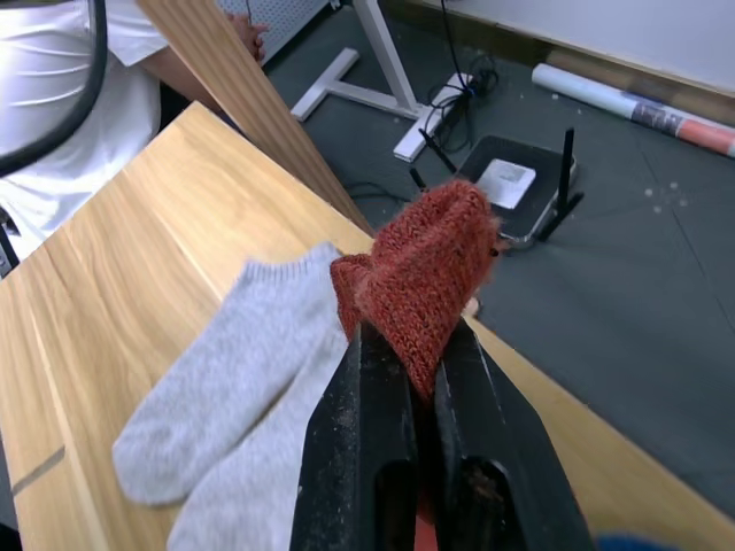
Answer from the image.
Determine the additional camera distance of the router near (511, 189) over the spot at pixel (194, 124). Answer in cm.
52.5 cm

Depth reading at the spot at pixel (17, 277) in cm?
45.0 cm

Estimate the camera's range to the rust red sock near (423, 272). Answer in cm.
7.2 cm

